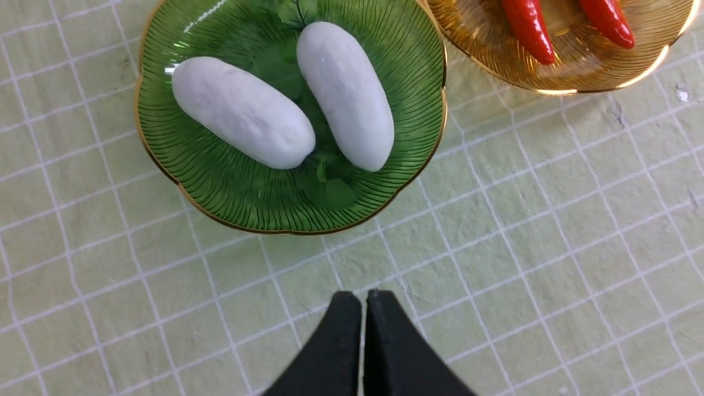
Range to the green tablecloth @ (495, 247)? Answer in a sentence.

It's about 16.5 in away.

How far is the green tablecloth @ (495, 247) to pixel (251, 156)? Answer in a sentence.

I get 8.5 in.

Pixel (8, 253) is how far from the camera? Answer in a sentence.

That's 15.6 in.

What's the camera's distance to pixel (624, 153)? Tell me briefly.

17.4 in, roughly.

